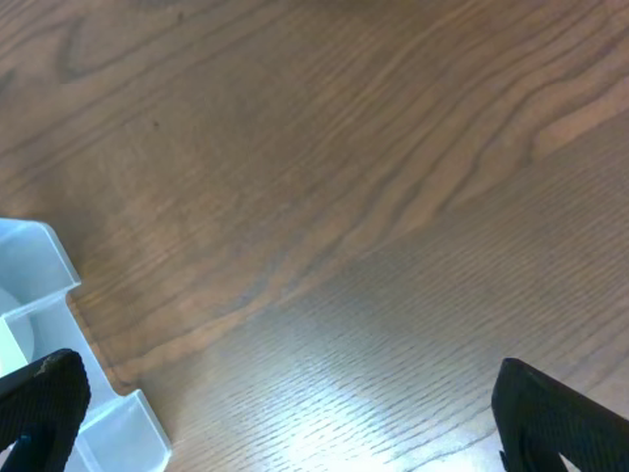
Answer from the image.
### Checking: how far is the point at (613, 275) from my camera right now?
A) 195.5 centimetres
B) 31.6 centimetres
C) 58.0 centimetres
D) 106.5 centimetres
B) 31.6 centimetres

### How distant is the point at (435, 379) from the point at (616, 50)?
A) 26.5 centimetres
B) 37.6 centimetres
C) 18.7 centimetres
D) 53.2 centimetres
A) 26.5 centimetres

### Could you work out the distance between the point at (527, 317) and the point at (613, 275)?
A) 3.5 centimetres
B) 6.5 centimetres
B) 6.5 centimetres

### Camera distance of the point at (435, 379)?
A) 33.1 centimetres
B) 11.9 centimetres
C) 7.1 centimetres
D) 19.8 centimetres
A) 33.1 centimetres

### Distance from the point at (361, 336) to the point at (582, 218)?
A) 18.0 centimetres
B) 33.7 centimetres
A) 18.0 centimetres

